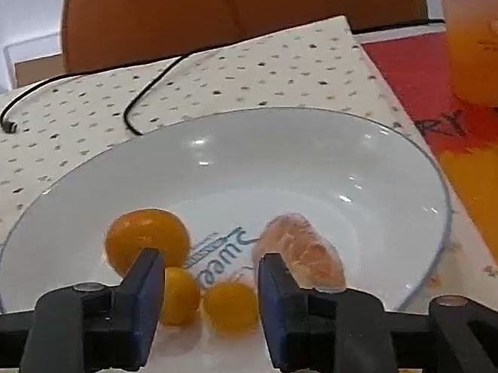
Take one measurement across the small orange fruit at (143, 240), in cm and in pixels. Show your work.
Actual span ≈ 3.8 cm
Endpoints: (104, 246), (187, 234)
Apparent span = √((187 − 104)² + (246 − 234)²) = 84 px
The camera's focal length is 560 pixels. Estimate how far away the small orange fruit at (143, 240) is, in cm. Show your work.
Distance = focal length × actual span ÷ apparent span = 560 × 3.8 ÷ 84 = 25.3 cm
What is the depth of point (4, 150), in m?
0.466
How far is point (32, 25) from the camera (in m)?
1.802
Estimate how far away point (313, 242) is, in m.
0.233
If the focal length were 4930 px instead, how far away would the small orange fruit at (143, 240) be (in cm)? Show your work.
Distance = focal length × actual span ÷ apparent span = 4930 × 3.8 ÷ 84 = 223.0 cm
